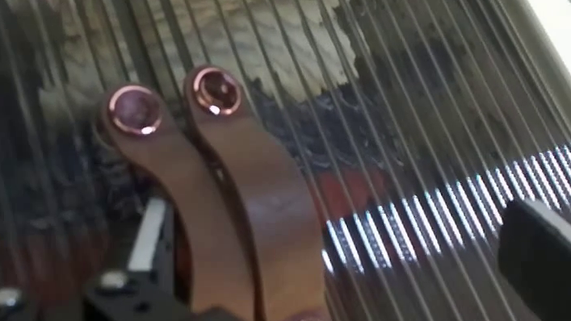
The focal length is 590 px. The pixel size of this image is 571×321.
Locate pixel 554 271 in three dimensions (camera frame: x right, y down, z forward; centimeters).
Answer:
(6.0, 2.5, 14.2)

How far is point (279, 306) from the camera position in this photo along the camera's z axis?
158 mm

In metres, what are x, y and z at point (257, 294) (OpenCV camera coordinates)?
(-0.008, 0.036, 0.157)

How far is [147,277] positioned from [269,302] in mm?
48

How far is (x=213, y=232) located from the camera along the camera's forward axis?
6.14 inches

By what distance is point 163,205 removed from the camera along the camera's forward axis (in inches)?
5.78

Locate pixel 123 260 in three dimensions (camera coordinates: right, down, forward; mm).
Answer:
(-35, 22, 125)

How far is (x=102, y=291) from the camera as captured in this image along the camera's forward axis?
0.11m

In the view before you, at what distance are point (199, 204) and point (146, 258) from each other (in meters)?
0.04

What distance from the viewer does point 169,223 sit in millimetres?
142

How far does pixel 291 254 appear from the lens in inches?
6.38

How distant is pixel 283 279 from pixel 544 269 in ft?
0.20

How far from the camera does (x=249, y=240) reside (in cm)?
15.8

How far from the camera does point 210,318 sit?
9.7 centimetres

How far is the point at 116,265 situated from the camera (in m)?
0.12
